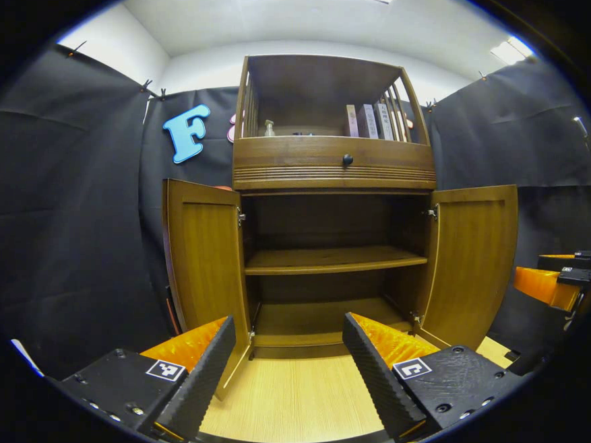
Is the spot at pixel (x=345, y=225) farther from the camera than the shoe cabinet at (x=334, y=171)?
yes
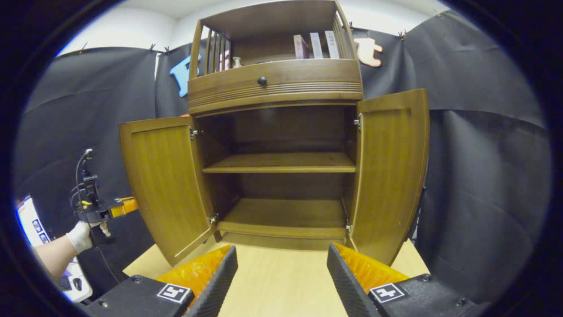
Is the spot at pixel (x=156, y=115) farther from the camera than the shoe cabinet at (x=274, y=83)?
yes
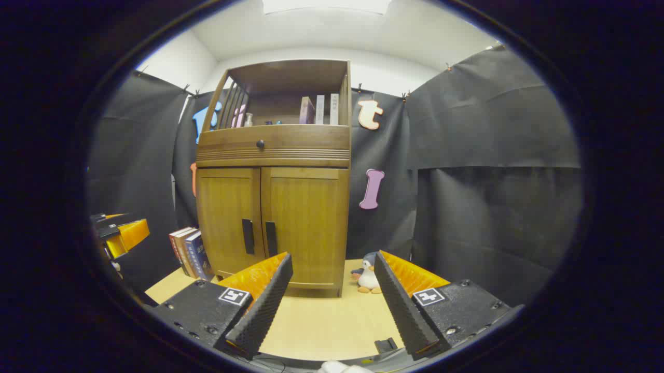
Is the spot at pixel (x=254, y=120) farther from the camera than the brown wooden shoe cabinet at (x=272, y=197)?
yes
